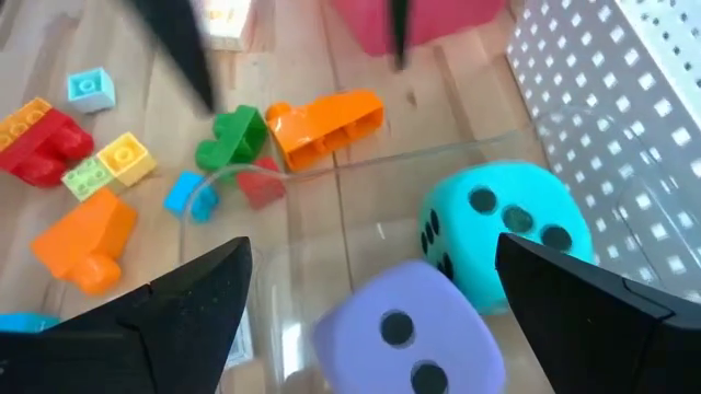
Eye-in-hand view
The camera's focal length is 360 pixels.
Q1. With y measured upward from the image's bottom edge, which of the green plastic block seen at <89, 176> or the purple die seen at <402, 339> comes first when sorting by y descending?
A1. The green plastic block

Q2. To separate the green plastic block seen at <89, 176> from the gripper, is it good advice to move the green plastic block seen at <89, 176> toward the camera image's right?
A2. No

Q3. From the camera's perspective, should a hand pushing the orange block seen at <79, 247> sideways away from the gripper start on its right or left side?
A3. Right

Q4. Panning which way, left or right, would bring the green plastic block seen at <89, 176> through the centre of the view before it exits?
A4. Left

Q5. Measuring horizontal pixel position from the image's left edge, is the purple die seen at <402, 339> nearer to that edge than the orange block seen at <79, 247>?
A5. No

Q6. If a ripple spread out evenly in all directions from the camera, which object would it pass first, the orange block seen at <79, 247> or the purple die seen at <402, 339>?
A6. The purple die

